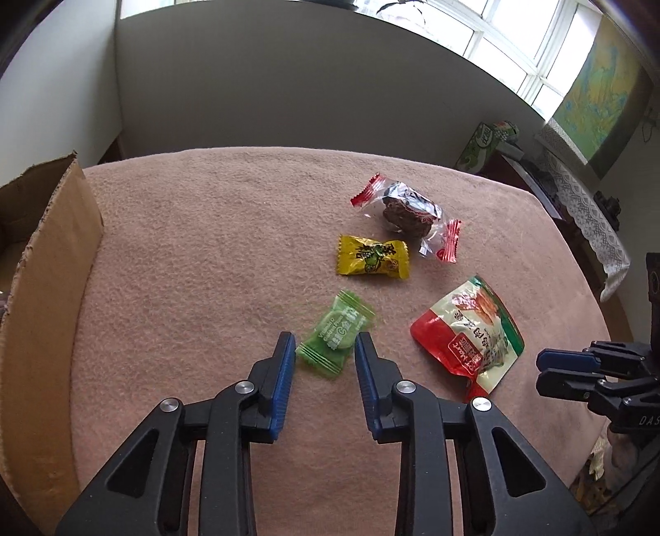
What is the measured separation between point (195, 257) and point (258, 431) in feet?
0.365

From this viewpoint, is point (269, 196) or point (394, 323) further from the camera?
point (269, 196)

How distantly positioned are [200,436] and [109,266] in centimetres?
12.7

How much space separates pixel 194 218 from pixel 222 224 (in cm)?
2.2

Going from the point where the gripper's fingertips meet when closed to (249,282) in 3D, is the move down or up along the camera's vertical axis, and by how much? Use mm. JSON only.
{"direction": "up", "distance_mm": 30}

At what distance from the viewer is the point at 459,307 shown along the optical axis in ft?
0.486

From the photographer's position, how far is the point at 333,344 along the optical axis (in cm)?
12.6

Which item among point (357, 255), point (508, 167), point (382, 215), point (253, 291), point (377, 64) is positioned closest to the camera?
point (253, 291)

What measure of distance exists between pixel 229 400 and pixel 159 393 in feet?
0.191

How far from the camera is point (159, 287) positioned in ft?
0.404

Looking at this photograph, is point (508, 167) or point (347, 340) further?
point (508, 167)

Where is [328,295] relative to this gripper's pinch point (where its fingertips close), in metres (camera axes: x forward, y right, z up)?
(0.016, 0.002, 0.022)

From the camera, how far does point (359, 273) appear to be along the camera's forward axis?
0.159m

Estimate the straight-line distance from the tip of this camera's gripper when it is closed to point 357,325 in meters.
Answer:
0.019

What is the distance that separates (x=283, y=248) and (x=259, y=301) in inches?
1.55

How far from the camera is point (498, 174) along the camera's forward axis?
2.200 ft

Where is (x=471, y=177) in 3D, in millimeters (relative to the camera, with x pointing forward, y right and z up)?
(296, 205, 136)

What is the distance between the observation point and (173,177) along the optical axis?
0.562 ft

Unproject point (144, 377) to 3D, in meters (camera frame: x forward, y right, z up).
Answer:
(0.095, -0.090, -0.051)

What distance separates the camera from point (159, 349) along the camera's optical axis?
10.6 cm

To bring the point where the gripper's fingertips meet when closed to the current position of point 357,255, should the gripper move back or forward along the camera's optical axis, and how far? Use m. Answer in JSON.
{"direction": "forward", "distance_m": 0.032}

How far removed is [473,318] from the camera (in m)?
0.142

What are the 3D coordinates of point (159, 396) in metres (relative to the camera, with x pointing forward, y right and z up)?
(0.093, -0.080, -0.059)

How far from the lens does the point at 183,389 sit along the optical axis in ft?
0.325

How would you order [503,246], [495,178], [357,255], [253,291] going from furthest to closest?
[495,178] > [503,246] > [357,255] > [253,291]

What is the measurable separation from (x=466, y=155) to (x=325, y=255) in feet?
3.005
